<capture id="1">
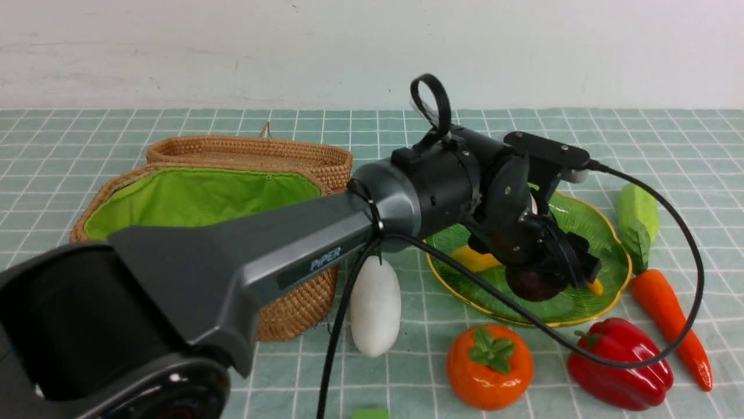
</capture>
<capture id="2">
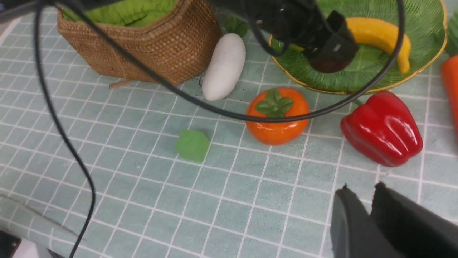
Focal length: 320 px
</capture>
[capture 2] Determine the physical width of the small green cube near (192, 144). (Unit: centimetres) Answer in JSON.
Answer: {"answer_cm": 5.0}
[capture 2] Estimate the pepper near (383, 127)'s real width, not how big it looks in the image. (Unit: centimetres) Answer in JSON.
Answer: {"answer_cm": 7.4}
